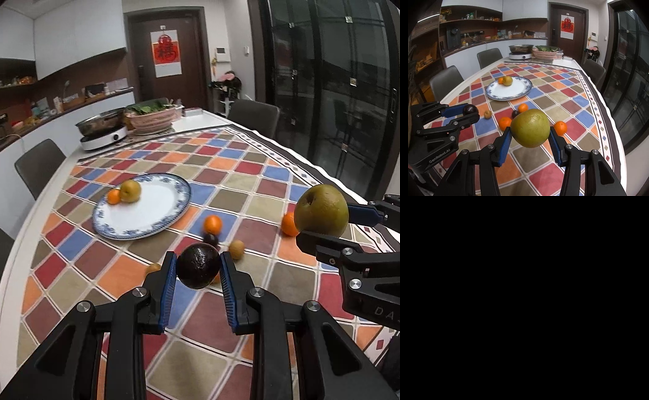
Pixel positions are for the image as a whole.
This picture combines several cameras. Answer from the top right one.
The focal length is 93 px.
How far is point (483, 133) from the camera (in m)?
0.240
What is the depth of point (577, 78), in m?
0.547
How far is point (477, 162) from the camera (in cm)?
6.1
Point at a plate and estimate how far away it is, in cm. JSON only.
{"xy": [513, 92], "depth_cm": 39.9}
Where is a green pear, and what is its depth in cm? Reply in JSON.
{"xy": [531, 128], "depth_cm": 9.7}
